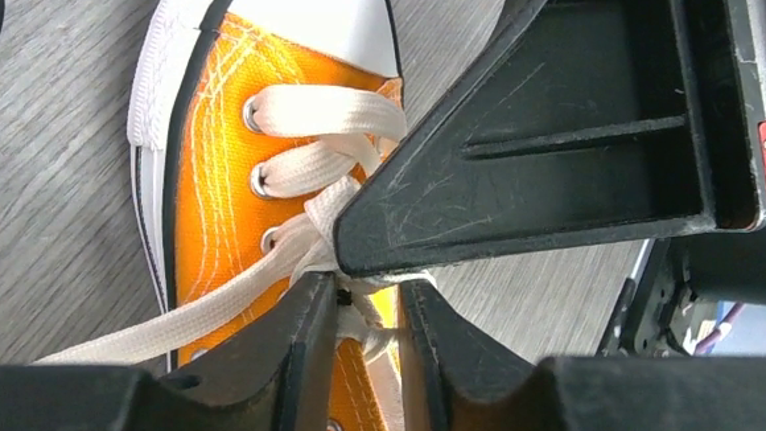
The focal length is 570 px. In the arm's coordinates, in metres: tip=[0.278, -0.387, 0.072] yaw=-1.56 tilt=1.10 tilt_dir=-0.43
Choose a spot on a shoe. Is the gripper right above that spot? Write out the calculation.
Shoe: pixel (267, 115)
Going straight down, the gripper lands at: (256, 269)
Offset right in the image ≈ -0.026 m
Offset up in the image ≈ 0.040 m
Image right, in the arm's axes = (cos(yaw), sin(yaw)) = (cos(-1.56), sin(-1.56)) = (0.011, -1.000)
Image up, in the arm's axes = (-sin(yaw), cos(yaw)) = (1.000, 0.011)
Move = offset right × image right + offset up × image up = -0.026 × (0.011, -1.000) + 0.040 × (1.000, 0.011) = (0.040, 0.026) m
Goal = tip + move = (0.278, -0.387) + (0.040, 0.026) = (0.318, -0.361) m
Distance to move = √(0.040² + 0.026²) = 0.048 m
Lined up (within 0.02 m)? 0.048 ≥ 0.02, so no
